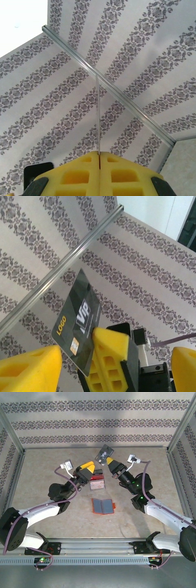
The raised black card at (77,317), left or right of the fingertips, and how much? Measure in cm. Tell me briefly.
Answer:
I'd say 3.1 cm to the left.
